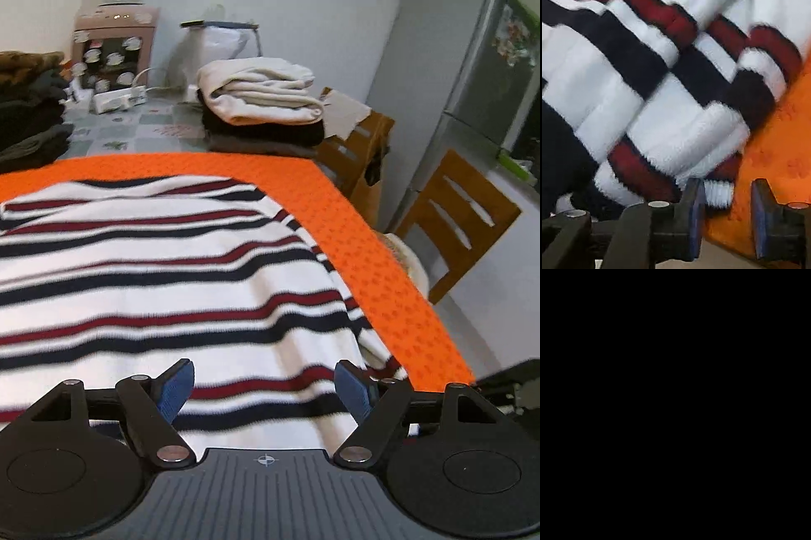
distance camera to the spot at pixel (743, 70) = 17 cm
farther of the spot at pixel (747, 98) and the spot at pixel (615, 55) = the spot at pixel (615, 55)
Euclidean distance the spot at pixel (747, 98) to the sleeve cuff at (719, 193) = 4 cm
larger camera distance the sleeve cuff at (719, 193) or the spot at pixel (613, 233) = the sleeve cuff at (719, 193)
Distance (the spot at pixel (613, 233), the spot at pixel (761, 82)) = 11 cm
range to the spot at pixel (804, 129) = 18 cm
